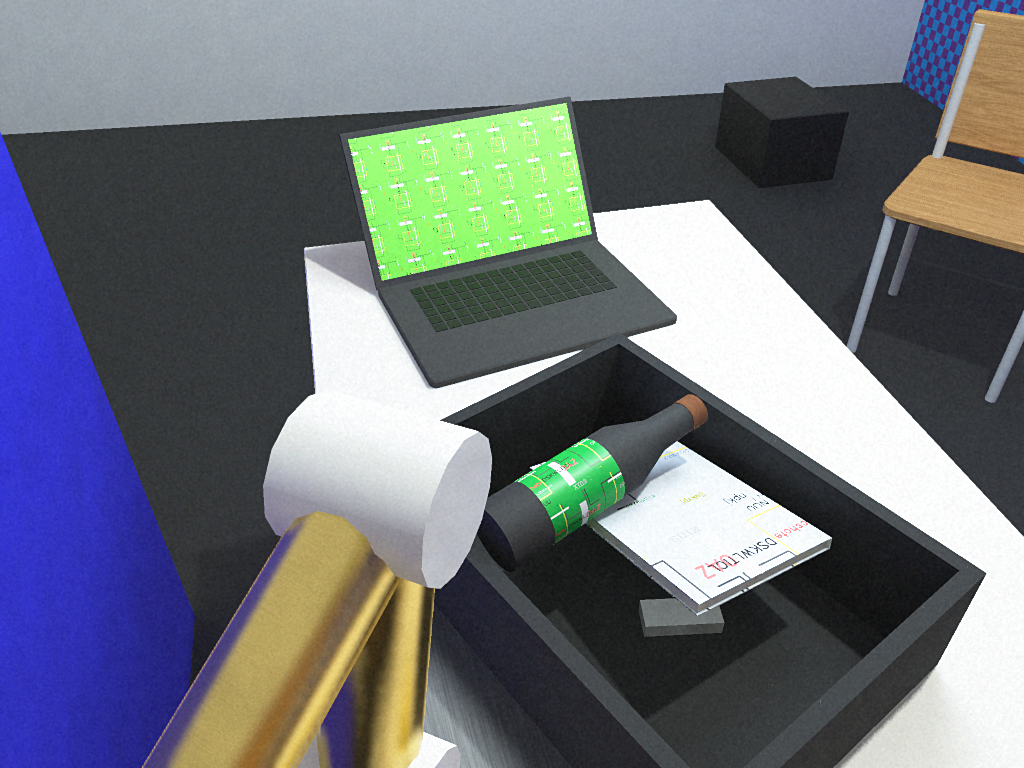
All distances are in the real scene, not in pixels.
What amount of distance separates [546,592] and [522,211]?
2.072 feet

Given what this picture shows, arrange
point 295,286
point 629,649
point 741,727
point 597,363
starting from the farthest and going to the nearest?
point 295,286, point 597,363, point 629,649, point 741,727

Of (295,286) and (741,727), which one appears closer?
(741,727)

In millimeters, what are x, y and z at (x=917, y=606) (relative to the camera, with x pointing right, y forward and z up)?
(328, 676, -180)

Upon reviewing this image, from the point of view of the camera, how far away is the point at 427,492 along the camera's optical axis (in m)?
0.33

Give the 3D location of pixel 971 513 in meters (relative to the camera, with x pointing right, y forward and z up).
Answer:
(0.460, 0.835, -0.130)

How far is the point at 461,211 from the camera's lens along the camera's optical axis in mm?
1181

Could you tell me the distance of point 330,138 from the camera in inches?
145.54

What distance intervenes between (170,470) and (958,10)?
3796mm

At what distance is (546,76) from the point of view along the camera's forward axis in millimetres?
3939

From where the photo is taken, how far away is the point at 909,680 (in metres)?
0.65

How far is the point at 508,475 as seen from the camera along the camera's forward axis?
0.86 metres

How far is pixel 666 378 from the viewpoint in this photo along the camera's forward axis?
82.0cm

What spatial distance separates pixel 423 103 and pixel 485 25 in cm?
45.3

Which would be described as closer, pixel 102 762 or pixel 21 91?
pixel 102 762

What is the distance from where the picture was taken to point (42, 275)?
1156 millimetres

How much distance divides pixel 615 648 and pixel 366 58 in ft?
11.75

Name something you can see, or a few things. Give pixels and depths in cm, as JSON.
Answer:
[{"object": "laptop", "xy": [490, 241], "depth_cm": 120.0}, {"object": "book", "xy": [705, 531], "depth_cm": 68.7}]
